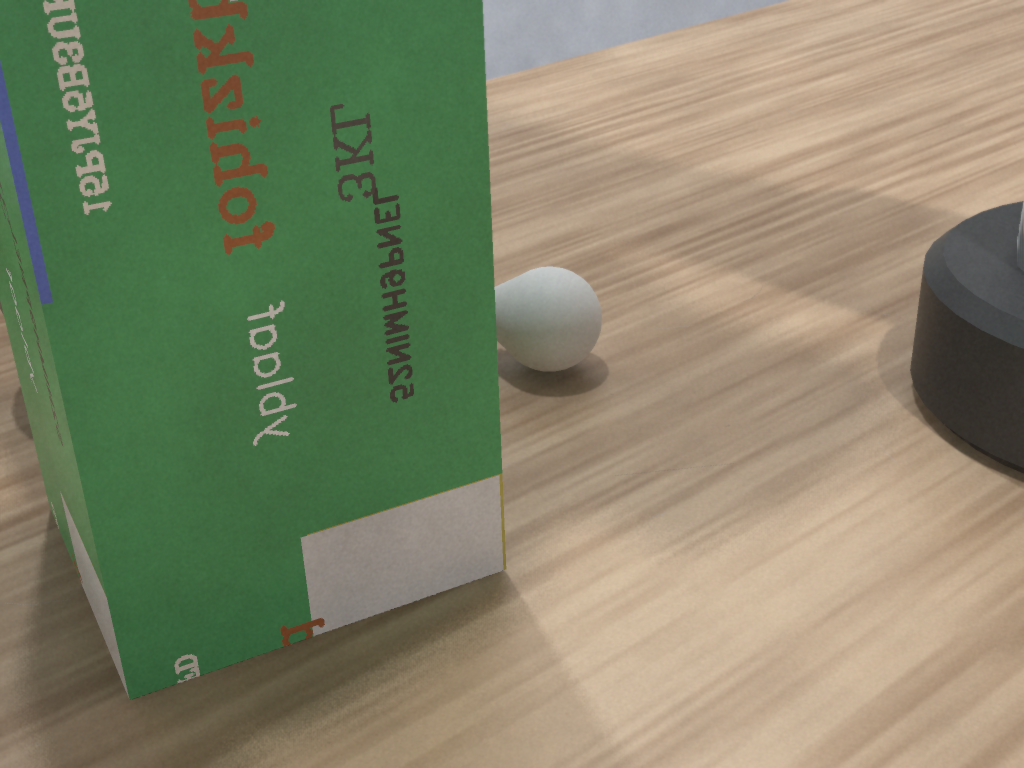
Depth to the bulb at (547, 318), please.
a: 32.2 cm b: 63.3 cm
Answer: a: 32.2 cm
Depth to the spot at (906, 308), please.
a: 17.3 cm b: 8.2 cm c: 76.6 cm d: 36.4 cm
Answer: d: 36.4 cm
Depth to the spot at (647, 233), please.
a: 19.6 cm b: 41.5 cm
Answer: b: 41.5 cm
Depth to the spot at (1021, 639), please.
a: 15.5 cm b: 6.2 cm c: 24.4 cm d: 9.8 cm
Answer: c: 24.4 cm
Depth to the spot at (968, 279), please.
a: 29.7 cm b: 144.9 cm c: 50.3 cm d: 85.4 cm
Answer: a: 29.7 cm
